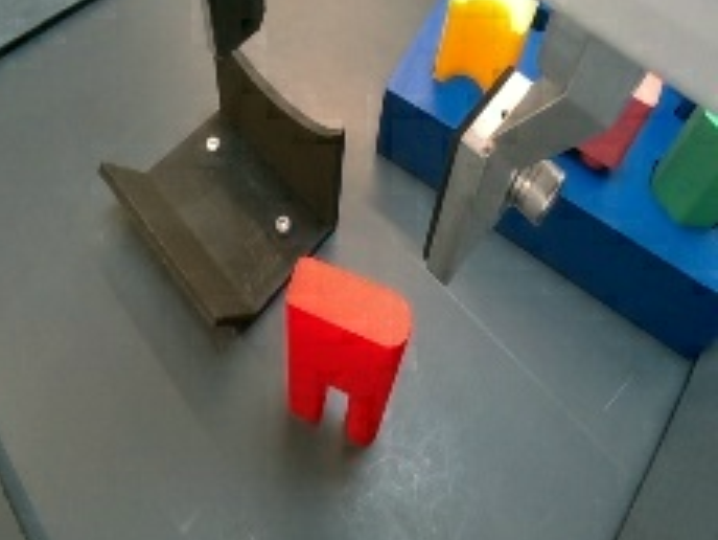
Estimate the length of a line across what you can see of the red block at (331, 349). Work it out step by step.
Real size ≈ 4.9 cm
Edge pixels: (289, 336), (396, 371)
Size in the image = √((396 - 289)² + (371 - 336)²) = 113 px
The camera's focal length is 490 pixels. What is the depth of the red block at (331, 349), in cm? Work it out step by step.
Distance from the camera = focal length × real size / size in the image = 490 × 4.9 / 113 = 21.2 cm
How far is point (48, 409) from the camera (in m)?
0.285
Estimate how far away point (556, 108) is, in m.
0.093
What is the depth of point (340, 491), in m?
0.268
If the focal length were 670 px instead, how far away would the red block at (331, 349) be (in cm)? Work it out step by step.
Distance from the camera = focal length × real size / size in the image = 670 × 4.9 / 113 = 29.1 cm
